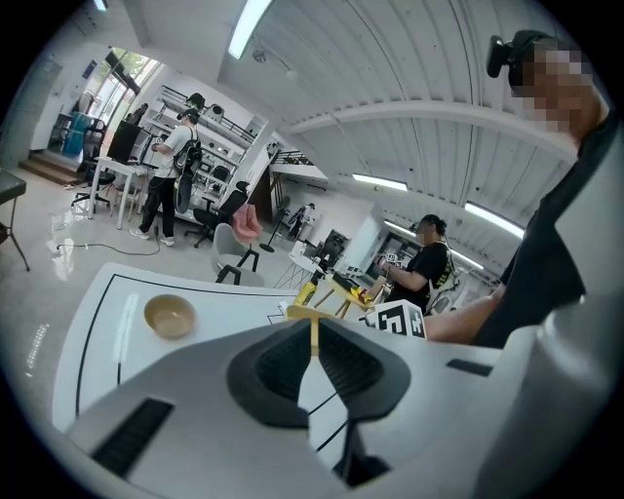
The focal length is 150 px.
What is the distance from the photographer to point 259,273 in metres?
2.327

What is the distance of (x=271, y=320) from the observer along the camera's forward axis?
467 millimetres

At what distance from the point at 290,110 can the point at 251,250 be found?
2.909 meters

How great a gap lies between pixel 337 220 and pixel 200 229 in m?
3.811

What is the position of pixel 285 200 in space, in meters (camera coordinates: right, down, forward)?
(-1.008, -1.698, 5.125)

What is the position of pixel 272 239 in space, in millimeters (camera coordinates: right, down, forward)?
(-1095, -215, 3883)

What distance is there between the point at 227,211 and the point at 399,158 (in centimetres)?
307.7

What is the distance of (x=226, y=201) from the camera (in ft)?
7.521

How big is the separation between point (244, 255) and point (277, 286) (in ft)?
3.549

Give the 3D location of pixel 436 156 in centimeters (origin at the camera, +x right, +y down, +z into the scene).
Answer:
(179.2, -132.6, 156.5)

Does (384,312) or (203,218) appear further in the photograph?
(203,218)

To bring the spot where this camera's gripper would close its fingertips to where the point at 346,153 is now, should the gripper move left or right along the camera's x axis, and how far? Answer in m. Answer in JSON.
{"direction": "right", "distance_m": 0.745}

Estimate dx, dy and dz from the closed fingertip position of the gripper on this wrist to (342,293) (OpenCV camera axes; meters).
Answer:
(0.284, 0.408, 1.291)

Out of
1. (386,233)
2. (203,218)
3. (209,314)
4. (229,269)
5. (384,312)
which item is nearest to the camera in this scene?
(384,312)

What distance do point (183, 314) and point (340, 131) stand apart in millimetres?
3200

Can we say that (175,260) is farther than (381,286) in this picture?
No

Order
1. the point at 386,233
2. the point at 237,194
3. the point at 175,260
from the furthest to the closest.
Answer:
1. the point at 386,233
2. the point at 237,194
3. the point at 175,260

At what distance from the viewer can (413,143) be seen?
164.0 cm

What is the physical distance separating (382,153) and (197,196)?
3.406 metres

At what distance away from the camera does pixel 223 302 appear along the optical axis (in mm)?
413

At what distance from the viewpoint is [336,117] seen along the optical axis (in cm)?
178.2

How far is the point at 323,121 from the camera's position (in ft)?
6.692

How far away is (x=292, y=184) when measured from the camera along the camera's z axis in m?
5.522

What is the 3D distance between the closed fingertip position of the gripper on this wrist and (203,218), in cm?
256.8

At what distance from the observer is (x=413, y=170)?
7.132 ft

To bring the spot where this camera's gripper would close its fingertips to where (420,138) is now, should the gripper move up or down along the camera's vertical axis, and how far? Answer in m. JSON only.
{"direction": "up", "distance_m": 1.544}
